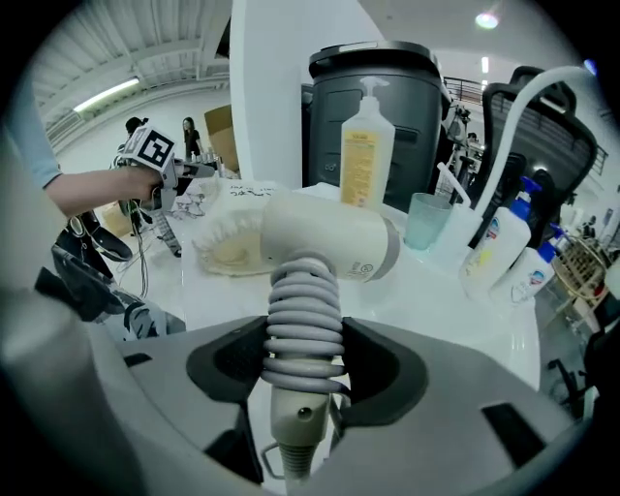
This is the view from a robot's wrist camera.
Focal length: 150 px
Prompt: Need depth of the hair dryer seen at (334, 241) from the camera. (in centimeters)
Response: Approximately 11.1 centimeters.

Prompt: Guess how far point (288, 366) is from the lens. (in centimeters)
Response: Approximately 7.3 centimeters.

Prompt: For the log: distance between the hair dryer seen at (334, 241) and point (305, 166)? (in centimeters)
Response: Best guess: 71.3 centimeters.

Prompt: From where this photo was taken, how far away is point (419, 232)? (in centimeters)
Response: Approximately 24.3 centimeters.

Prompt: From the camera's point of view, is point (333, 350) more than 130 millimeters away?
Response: no

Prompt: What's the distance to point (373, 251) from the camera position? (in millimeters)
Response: I'd say 114 millimeters.

